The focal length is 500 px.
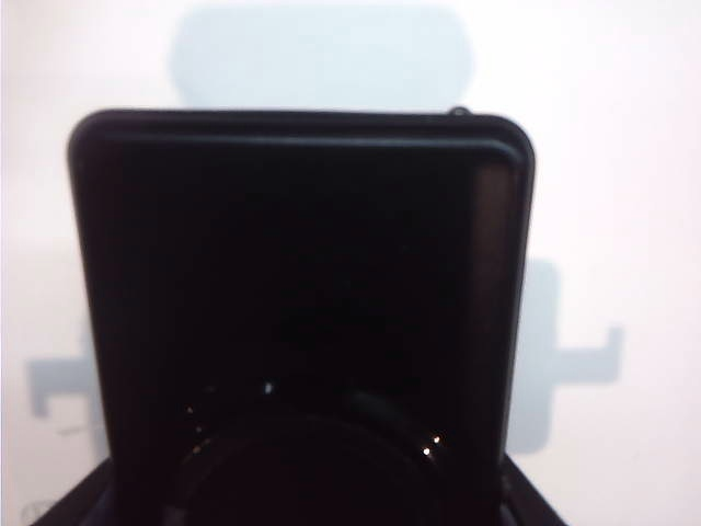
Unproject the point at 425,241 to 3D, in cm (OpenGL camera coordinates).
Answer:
(1.0, 0.3, -7.3)

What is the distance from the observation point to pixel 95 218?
74 mm

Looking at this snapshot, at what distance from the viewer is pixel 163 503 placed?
84 mm

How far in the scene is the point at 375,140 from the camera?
0.072m

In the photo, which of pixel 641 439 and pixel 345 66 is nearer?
pixel 345 66

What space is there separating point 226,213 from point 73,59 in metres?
0.101

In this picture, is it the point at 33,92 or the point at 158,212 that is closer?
the point at 158,212

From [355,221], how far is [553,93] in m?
0.103

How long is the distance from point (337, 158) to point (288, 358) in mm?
32

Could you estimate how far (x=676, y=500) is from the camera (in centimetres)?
17.2

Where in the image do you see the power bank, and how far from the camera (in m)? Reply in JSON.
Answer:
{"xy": [297, 285], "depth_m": 0.075}

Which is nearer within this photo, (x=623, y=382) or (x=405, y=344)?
(x=405, y=344)

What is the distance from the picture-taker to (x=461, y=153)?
0.232 ft

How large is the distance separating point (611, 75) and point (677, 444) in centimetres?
12.3

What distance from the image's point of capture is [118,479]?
0.086 m

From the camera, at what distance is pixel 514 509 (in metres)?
0.083

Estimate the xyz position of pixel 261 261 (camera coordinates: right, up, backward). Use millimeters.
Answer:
(-14, 0, -74)

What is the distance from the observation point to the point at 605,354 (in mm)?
161
